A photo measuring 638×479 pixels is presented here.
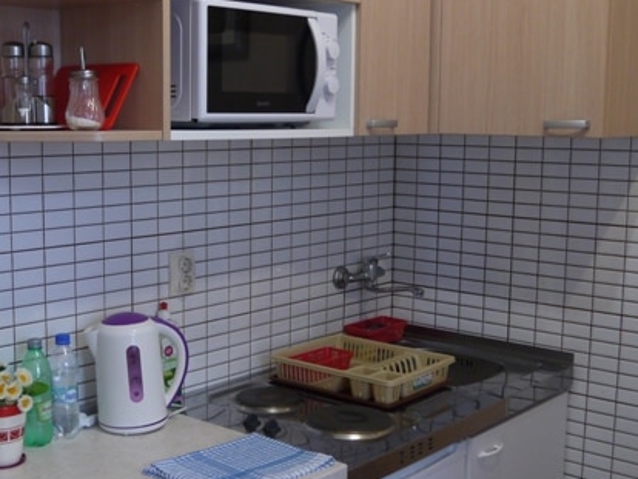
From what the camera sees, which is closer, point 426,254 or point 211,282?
point 211,282

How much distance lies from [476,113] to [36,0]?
113 centimetres

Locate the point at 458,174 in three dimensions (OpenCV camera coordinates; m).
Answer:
(0.41, -0.19, 2.79)

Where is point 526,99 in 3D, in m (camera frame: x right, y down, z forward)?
(0.49, -0.34, 2.27)

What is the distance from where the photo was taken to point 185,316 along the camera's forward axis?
2238 mm

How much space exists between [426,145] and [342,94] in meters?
0.72

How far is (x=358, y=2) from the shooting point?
216 centimetres

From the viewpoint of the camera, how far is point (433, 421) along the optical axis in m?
2.10

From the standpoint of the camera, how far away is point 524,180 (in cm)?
267

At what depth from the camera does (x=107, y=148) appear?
6.60 feet

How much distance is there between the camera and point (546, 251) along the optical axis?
104 inches

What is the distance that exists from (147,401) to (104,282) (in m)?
0.29

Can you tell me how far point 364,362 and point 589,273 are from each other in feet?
2.13

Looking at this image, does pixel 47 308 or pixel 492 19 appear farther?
pixel 492 19

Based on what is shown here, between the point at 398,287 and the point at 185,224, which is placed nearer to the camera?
the point at 185,224

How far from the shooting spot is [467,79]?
7.73 feet

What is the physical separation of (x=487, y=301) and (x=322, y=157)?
0.65 m

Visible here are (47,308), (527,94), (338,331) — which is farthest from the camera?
(338,331)

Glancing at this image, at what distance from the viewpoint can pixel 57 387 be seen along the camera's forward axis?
1900mm

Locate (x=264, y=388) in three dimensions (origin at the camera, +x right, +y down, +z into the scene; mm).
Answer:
(-138, 375, 2310)

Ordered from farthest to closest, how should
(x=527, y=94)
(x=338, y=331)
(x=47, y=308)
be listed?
(x=338, y=331), (x=527, y=94), (x=47, y=308)

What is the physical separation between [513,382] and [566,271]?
0.35 meters

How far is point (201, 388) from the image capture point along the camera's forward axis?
7.54 feet
